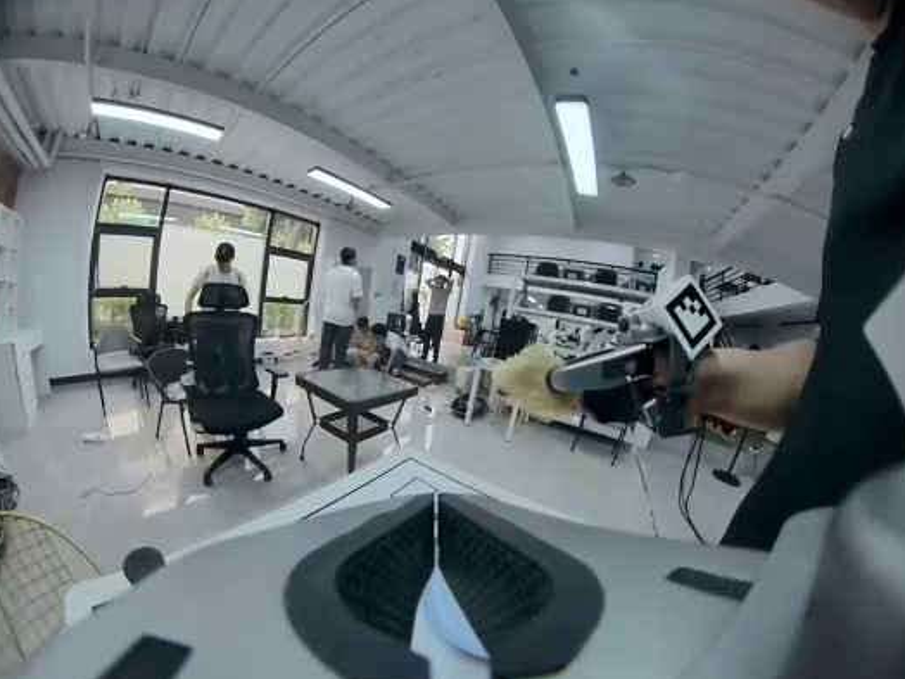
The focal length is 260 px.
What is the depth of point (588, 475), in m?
2.15
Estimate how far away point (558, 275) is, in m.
3.18
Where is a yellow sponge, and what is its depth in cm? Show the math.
Pixel: (522, 379)
Endpoints: (520, 353), (546, 419)
Size in pixels = √((546 - 520)² + (419 - 353)²) = 71 px
True size ≈ 7.9 cm
Distance = focal length × true size / size in pixels = 260 × 7.9 / 71 = 28.9 cm
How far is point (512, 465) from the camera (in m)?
2.22
